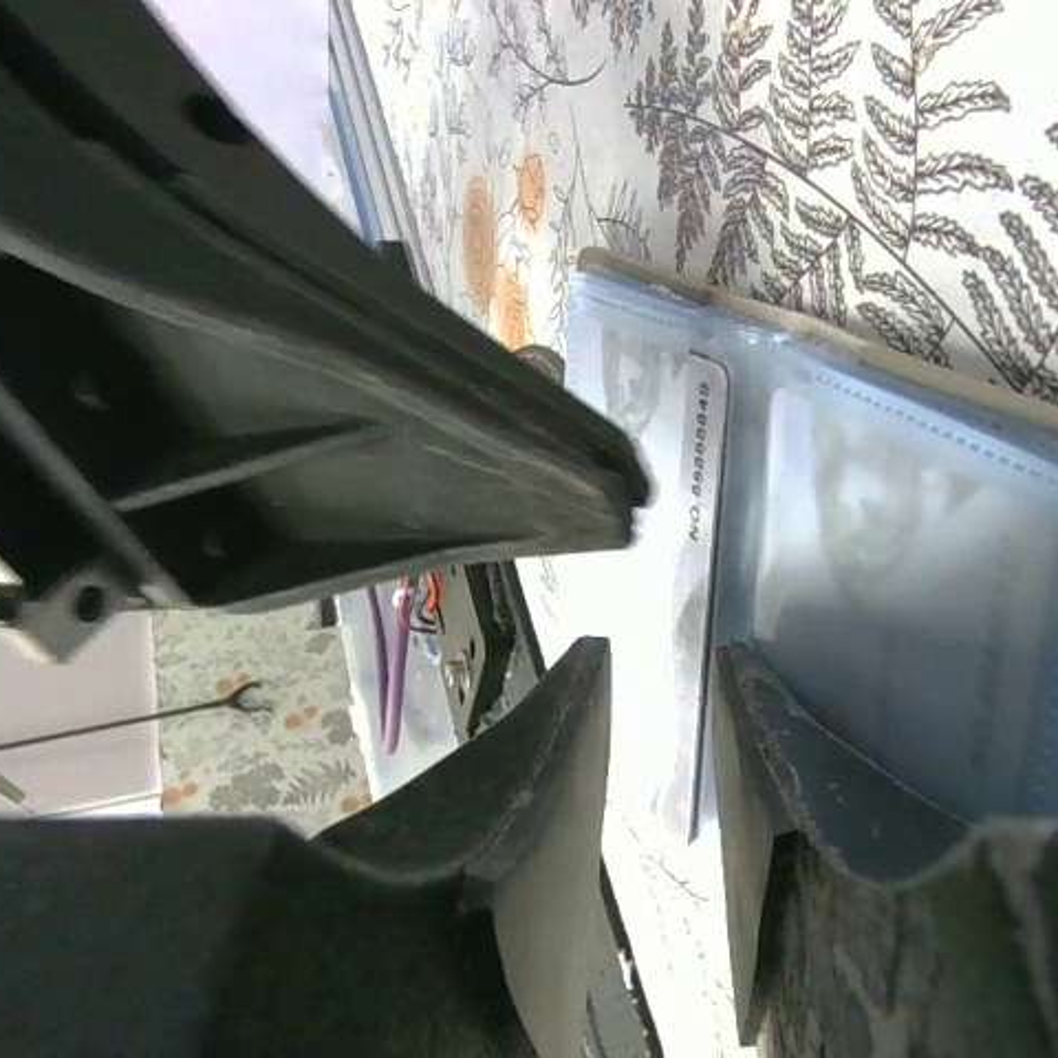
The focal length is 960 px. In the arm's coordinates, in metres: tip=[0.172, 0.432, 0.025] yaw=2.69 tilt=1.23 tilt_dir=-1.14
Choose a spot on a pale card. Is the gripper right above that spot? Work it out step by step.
Pale card: at (704, 497)
Where the gripper would land: (760, 641)
Offset right in the picture ≈ -0.005 m
Offset up in the picture ≈ 0.023 m
Picture right, in the arm's axes = (cos(yaw), sin(yaw)) = (cos(2.69), sin(2.69)) = (-0.900, 0.436)
Picture up, in the arm's axes = (-sin(yaw), cos(yaw)) = (-0.436, -0.900)
Move = offset right × picture right + offset up × picture up = -0.005 × (-0.900, 0.436) + 0.023 × (-0.436, -0.900) = (-0.006, -0.023) m
Goal = tip + move = (0.172, 0.432) + (-0.006, -0.023) = (0.166, 0.409) m
Length of the move = √((-0.006)² + (-0.023)²) = 0.024 m
Lined up (within 0.02 m)? 0.024 ≥ 0.02, so no
